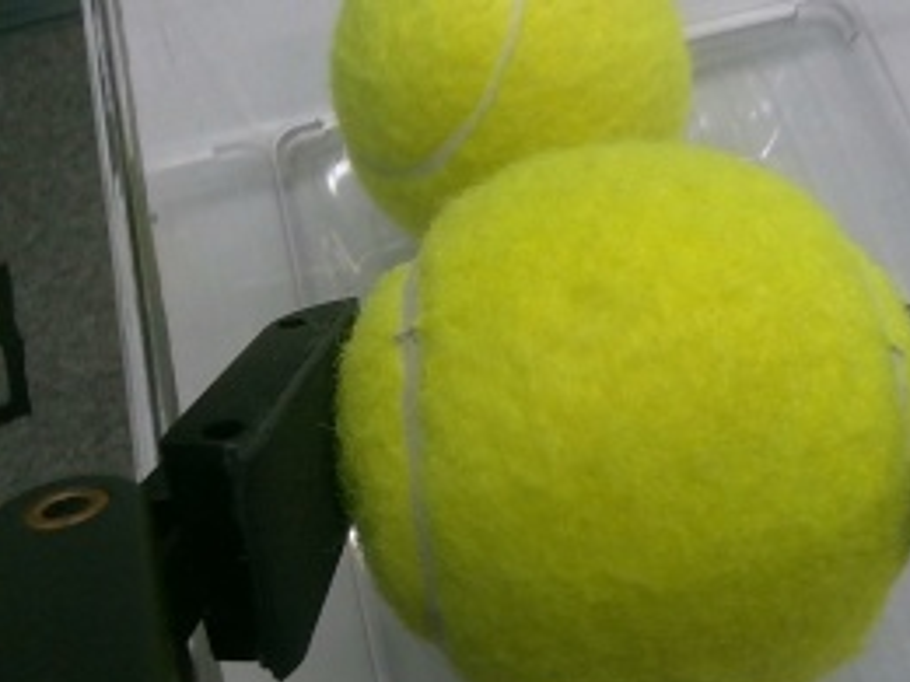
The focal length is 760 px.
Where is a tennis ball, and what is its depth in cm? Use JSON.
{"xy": [481, 82], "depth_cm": 10.7}
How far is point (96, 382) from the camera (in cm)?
89.2
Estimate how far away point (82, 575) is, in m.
0.063
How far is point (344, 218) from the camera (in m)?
0.177
